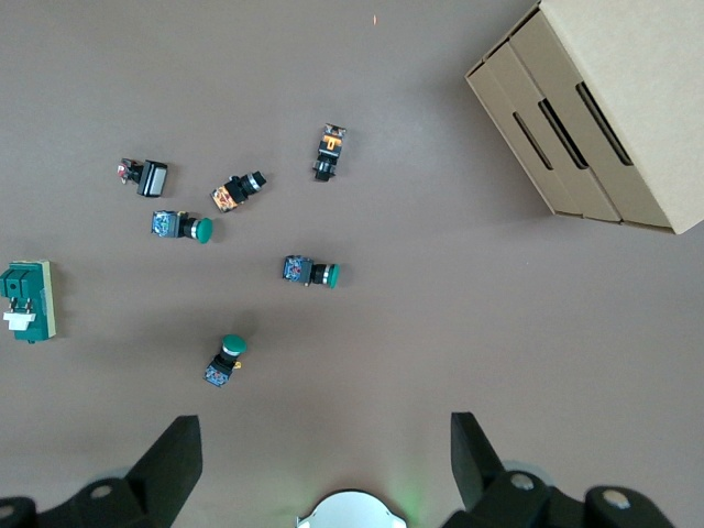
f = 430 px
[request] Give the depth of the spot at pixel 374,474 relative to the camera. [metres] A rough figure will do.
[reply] 0.72 metres
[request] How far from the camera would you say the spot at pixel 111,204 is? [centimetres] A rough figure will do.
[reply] 63 centimetres
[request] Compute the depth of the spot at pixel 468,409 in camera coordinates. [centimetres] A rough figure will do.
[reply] 70 centimetres
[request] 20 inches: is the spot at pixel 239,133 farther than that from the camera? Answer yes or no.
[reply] yes
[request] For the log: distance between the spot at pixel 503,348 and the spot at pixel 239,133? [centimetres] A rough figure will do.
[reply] 52 centimetres
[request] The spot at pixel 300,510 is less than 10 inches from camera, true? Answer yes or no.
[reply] no
